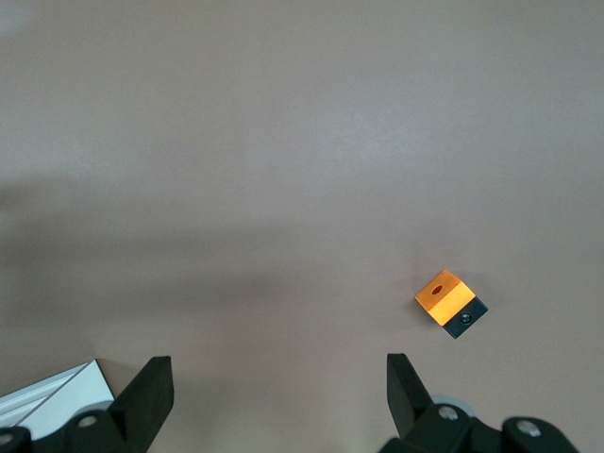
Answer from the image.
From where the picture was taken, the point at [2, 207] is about 62 cm away.
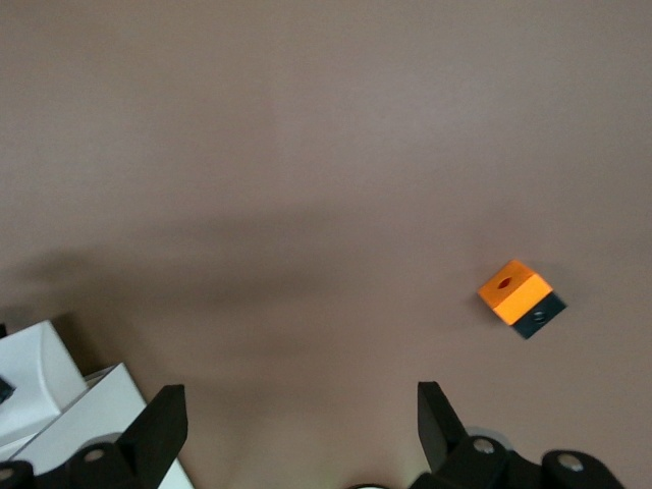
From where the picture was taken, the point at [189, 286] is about 61 cm away.
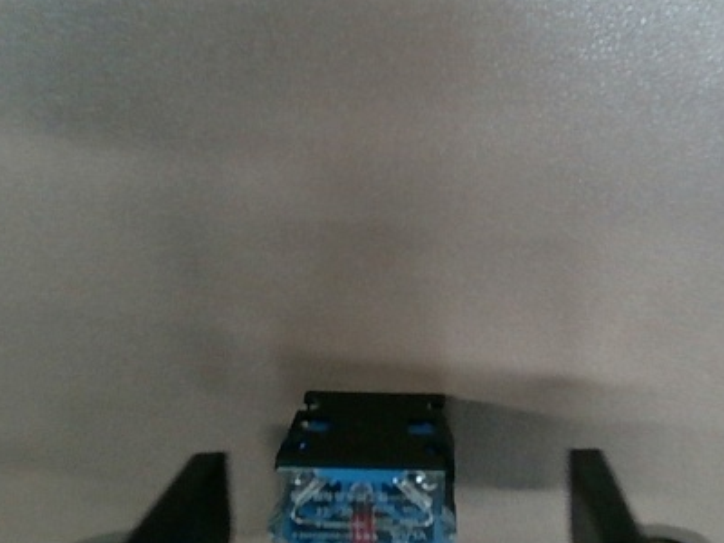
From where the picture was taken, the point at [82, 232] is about 15 cm away.
